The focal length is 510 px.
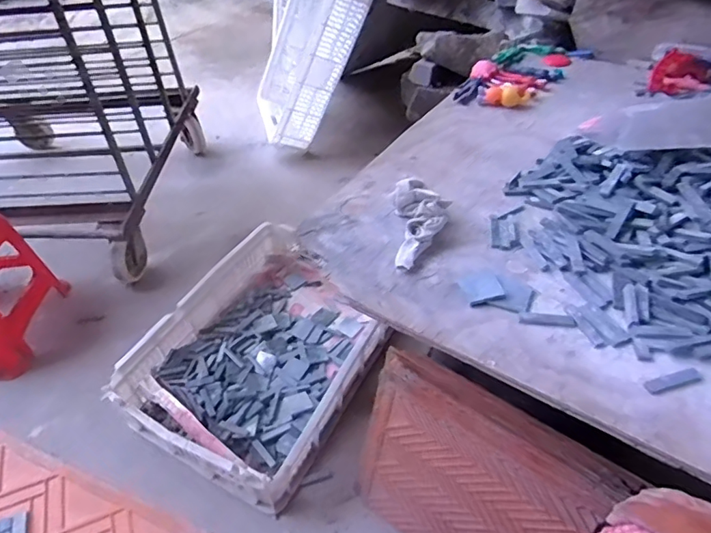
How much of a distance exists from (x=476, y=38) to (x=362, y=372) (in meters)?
0.95

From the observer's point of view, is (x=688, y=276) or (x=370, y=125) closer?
(x=688, y=276)

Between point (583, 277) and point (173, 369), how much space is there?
0.83 meters

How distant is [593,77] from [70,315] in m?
1.36

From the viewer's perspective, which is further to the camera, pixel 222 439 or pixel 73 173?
pixel 73 173

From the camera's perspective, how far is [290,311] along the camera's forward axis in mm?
1217

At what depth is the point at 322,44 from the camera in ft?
4.91

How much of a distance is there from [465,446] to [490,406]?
0.07 meters

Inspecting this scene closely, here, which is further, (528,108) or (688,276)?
(528,108)

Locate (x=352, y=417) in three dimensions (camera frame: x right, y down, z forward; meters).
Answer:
(-0.009, 0.309, 1.041)

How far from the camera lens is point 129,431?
1022 mm

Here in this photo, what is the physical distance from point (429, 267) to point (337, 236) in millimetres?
145

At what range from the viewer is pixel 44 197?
1465 mm

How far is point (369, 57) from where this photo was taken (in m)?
2.04

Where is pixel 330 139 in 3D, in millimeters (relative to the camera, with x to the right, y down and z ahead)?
(-89, -447, 1765)

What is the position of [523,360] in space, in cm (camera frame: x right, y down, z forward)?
(18.8, 10.6, 58.6)

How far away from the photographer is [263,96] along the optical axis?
76.64 inches

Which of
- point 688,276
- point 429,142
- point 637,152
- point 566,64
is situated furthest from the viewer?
point 566,64

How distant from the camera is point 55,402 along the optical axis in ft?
3.57

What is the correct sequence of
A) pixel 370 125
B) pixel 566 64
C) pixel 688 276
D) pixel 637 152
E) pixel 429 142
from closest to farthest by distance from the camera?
pixel 688 276 → pixel 637 152 → pixel 429 142 → pixel 566 64 → pixel 370 125

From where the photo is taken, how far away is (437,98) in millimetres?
1510

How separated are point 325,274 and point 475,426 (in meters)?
0.30

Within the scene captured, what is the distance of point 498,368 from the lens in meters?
0.58
